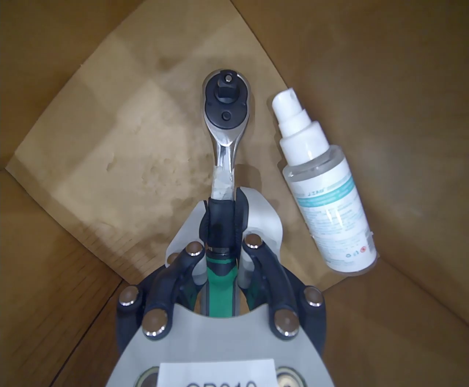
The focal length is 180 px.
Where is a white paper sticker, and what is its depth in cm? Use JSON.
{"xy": [215, 374], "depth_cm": 4.8}
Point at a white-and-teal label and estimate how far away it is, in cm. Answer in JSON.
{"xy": [336, 219], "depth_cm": 11.2}
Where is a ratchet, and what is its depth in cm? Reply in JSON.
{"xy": [225, 109], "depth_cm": 9.8}
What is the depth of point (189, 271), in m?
0.080
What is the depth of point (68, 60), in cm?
10.2
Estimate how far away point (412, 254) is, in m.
0.112
